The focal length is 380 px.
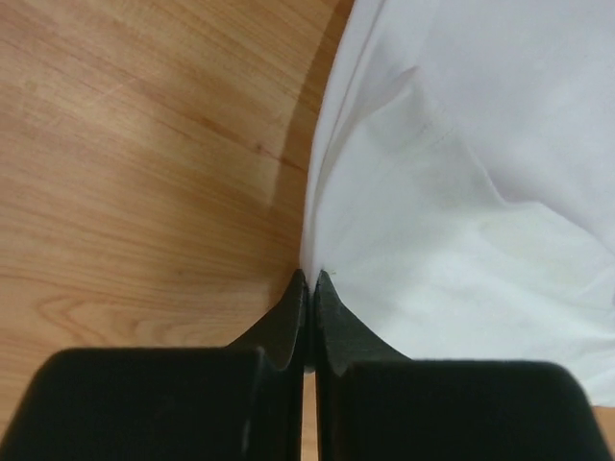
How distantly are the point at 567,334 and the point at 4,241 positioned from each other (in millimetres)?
275

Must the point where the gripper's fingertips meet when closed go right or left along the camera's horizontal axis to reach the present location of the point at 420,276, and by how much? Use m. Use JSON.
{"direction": "right", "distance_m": 0.049}

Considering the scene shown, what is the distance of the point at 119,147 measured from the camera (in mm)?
113

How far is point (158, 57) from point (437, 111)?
9.7 centimetres

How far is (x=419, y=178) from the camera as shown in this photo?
0.485 ft

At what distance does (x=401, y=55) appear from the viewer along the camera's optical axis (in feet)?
0.420

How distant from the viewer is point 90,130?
0.358 ft

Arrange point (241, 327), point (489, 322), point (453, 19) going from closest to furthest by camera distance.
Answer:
point (453, 19)
point (241, 327)
point (489, 322)

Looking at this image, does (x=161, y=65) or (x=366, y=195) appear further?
(x=366, y=195)

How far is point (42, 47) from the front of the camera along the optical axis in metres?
0.098

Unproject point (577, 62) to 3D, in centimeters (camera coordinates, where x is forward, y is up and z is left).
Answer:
(14.9, 6.8, -10.6)

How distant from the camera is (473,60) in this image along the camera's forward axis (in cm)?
13.6

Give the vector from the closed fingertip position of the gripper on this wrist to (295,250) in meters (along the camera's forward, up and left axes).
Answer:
(-0.001, 0.014, 0.006)

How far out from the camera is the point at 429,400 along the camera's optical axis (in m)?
0.030

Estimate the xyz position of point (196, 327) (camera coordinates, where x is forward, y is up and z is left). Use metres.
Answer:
(0.150, -0.038, 0.047)

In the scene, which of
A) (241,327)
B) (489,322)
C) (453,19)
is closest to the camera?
(453,19)

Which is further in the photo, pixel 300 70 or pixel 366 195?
pixel 366 195

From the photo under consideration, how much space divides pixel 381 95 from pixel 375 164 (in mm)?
25

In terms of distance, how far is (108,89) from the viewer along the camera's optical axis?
0.348ft

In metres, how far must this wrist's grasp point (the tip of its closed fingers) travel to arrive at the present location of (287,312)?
0.048

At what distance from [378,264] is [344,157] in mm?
49

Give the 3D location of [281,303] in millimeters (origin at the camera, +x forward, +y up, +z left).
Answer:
(109, -20, 10)

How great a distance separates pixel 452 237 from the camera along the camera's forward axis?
16.2cm

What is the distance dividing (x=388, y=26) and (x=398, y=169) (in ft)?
0.162

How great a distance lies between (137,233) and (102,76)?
0.050 metres

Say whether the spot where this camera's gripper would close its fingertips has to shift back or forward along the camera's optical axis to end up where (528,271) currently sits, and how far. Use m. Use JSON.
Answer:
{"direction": "forward", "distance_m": 0.037}
